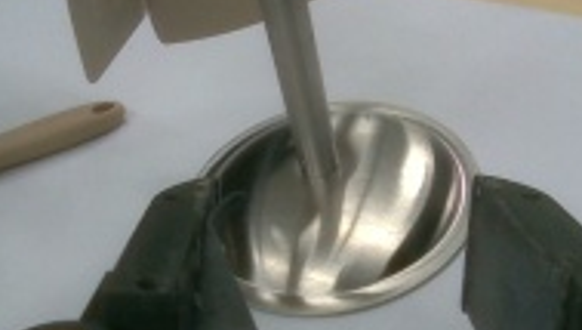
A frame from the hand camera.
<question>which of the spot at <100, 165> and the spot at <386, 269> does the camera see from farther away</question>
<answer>spot at <100, 165></answer>
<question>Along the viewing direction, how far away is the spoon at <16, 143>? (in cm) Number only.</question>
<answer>39.3</answer>
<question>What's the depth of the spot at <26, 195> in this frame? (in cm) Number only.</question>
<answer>37.6</answer>
